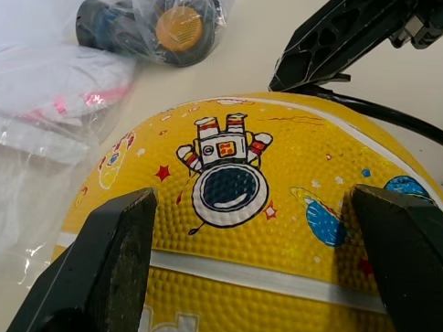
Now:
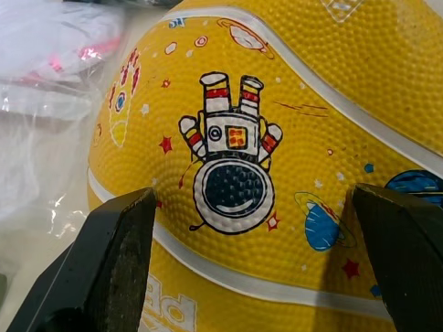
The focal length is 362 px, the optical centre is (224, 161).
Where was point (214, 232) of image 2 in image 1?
moved
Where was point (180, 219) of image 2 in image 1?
moved
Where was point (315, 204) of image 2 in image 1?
moved
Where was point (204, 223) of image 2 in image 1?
moved
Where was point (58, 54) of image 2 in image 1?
[64, 97]
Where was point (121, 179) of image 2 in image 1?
hidden
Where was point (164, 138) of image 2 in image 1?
moved
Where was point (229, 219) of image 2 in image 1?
moved
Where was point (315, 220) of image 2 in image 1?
moved
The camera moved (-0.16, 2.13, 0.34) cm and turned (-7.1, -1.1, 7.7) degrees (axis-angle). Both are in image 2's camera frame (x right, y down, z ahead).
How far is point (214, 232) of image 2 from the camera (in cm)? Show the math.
Same point in image 1: it moved, so can't triangulate
Depth ≈ 9.2 cm
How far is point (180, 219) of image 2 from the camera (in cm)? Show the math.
Same point in image 1: it moved, so can't triangulate
Depth ≈ 9.7 cm
